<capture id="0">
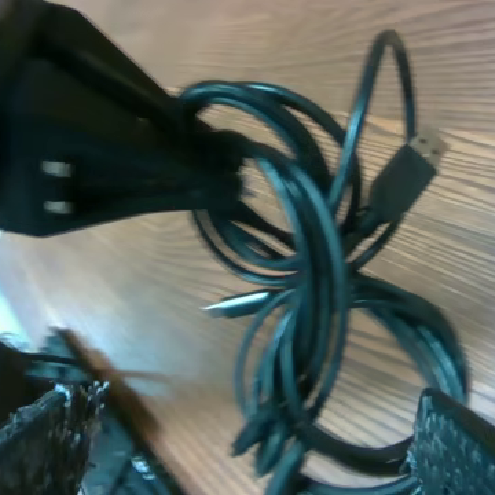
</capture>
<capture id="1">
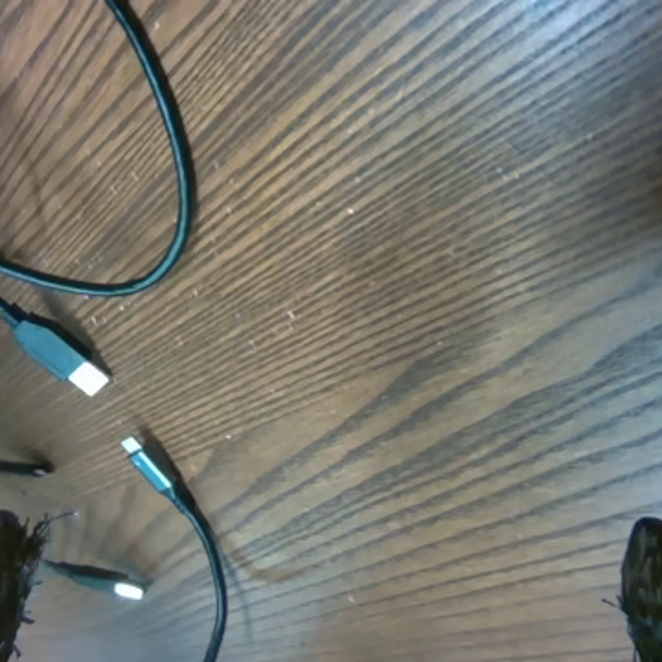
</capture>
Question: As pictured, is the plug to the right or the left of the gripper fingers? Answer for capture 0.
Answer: Right.

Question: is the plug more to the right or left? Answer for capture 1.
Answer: Left.

